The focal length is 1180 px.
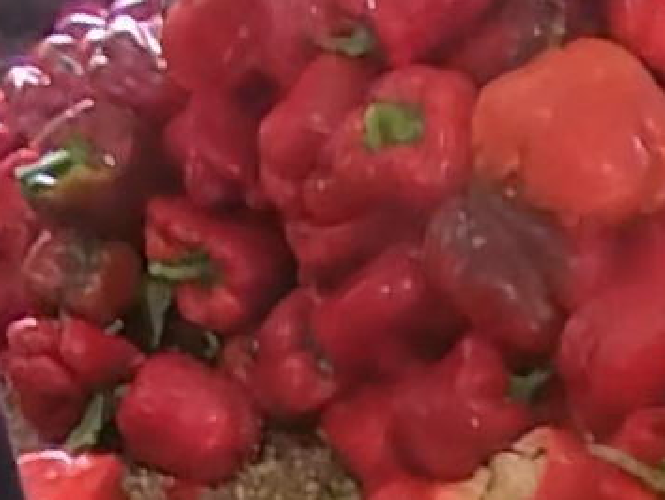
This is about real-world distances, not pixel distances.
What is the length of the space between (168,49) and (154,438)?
28.0 centimetres

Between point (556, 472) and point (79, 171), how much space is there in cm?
42.9

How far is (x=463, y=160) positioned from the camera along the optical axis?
2.386ft

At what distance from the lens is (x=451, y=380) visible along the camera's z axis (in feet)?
2.235

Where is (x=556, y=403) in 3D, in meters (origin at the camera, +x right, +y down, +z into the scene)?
(0.133, 0.090, 0.688)

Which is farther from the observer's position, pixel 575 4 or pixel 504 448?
pixel 575 4

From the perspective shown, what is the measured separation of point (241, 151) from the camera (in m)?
0.836

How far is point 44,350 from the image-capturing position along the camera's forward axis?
84.9 centimetres

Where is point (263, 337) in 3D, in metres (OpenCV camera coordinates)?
(-0.048, 0.062, 0.835)

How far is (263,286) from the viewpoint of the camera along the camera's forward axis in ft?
2.782

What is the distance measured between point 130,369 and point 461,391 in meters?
0.283

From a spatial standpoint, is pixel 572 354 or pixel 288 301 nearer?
pixel 572 354

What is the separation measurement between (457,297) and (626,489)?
18.1cm

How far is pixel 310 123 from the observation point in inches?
30.79

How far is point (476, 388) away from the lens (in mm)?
670

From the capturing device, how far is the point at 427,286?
73.7 cm

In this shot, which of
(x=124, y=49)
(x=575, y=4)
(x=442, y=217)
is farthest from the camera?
(x=124, y=49)

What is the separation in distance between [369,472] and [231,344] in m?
0.171

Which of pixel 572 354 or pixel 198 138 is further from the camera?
pixel 198 138

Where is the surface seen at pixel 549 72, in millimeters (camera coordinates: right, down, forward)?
(131, -107, 712)

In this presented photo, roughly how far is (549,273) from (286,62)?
11.62 inches

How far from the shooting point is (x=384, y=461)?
29.94 inches

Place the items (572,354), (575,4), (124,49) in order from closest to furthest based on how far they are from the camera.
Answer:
(572,354) → (575,4) → (124,49)
